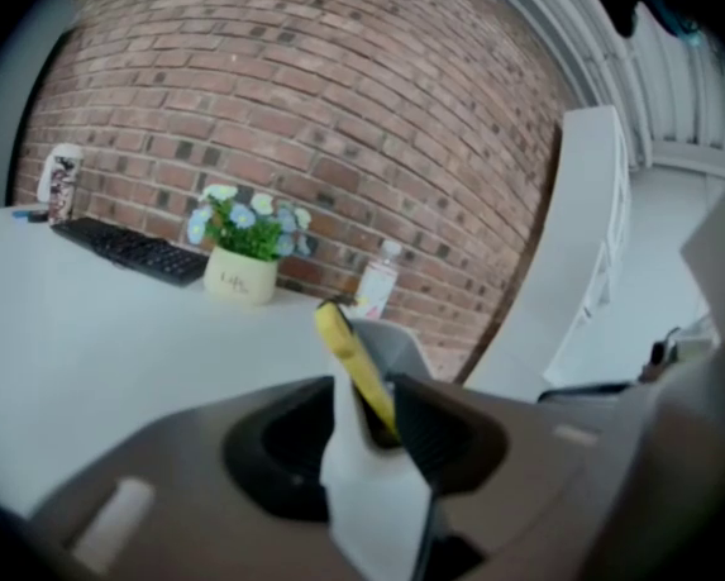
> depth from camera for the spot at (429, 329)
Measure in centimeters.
62 cm
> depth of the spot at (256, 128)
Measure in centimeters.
29 cm
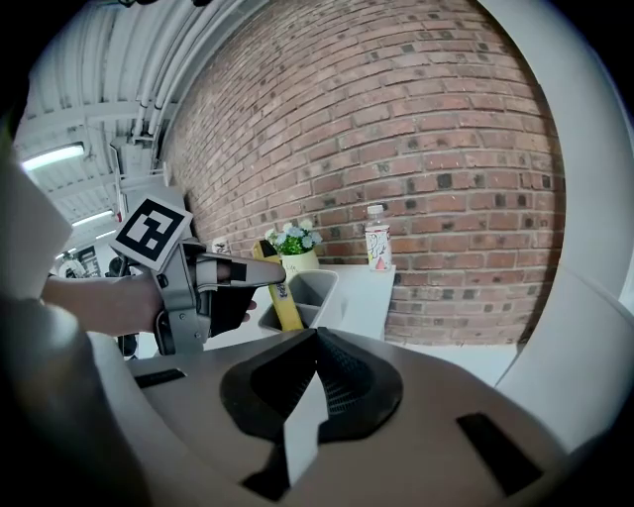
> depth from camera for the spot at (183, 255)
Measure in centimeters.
10 cm
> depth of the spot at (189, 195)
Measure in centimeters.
104 cm
